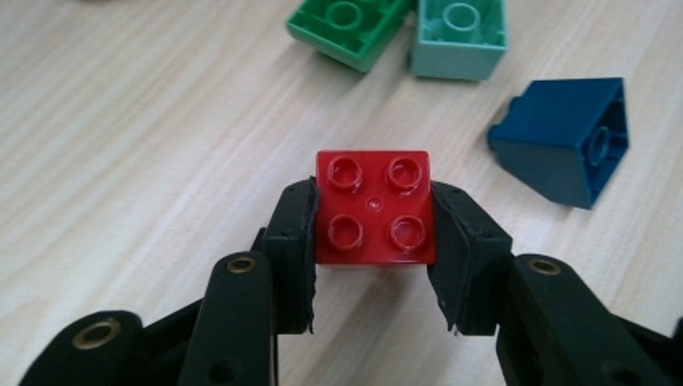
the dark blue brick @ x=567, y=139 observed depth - 4.2 in
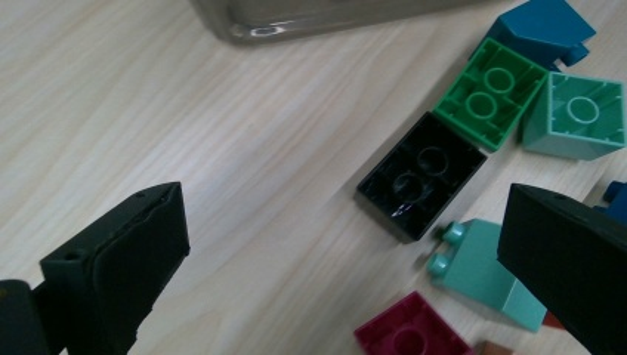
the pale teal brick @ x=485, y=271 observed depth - 4.7 in
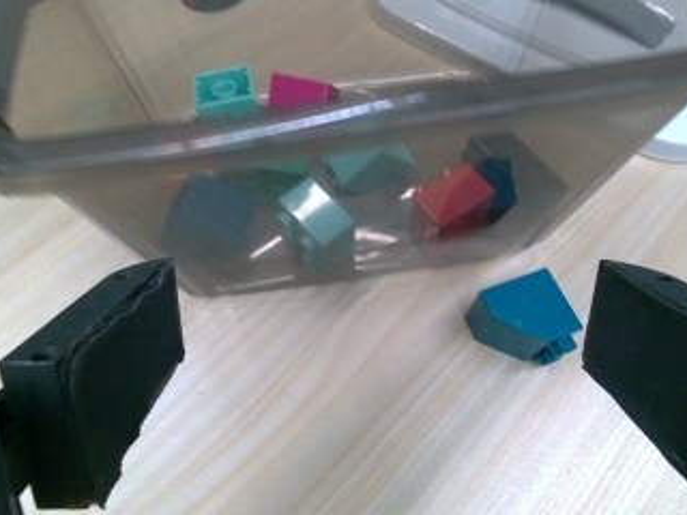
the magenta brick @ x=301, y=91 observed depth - 9.3 in
